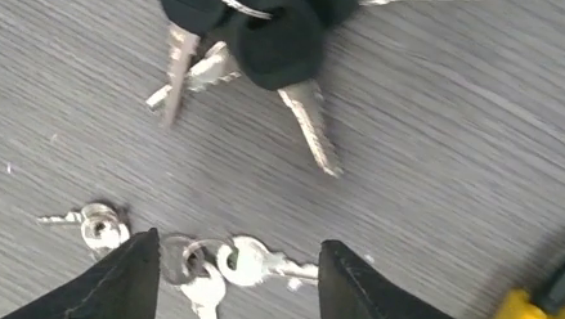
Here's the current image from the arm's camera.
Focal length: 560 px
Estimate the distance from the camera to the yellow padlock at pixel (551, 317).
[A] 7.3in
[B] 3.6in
[A]
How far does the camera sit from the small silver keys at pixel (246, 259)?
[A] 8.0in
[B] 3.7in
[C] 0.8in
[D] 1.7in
[A]
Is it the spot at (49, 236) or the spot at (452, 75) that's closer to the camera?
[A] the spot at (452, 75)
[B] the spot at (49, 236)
[A]
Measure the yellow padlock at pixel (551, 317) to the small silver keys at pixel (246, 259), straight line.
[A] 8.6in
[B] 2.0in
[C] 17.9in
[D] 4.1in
[D]
